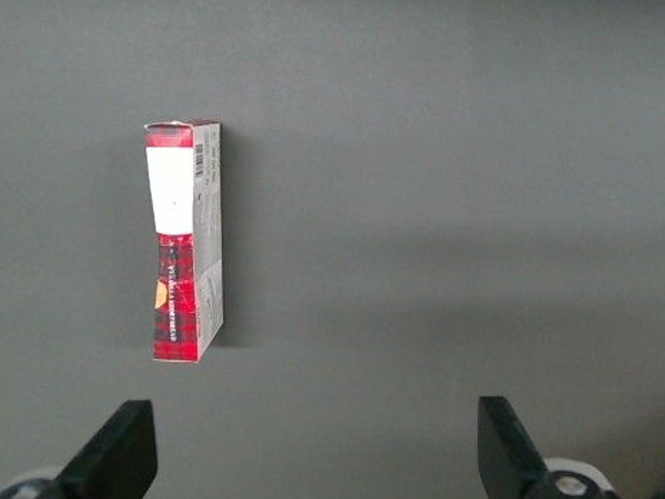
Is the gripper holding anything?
No, its fingers are empty.
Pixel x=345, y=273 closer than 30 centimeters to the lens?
no
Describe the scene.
A narrow carton with red plaid and white on one side and a greyish side with a barcode sits on a plain grey surface. Two dark gripper fingers show at the bottom corners of the view. Soft shadows fall across the surface, and nothing else is on it.
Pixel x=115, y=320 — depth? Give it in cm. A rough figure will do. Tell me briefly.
Close to 57 centimeters.
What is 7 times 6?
42
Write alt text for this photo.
A slim red plaid and white box lies on a grey surface in front of a robot gripper's two dark fingers.
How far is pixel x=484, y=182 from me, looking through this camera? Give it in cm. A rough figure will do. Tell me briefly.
Approximately 53 centimeters.
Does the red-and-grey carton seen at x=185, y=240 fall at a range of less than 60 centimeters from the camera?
yes
